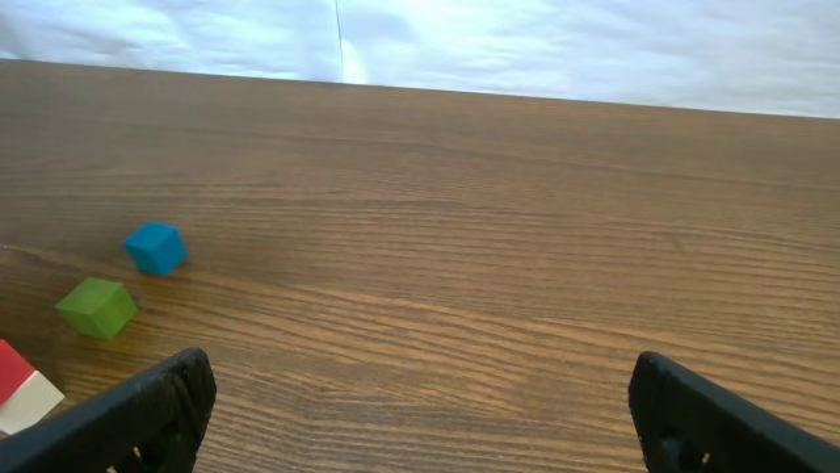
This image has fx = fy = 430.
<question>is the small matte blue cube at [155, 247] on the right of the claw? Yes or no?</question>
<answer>no</answer>
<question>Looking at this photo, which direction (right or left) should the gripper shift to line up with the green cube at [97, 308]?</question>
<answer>left</answer>
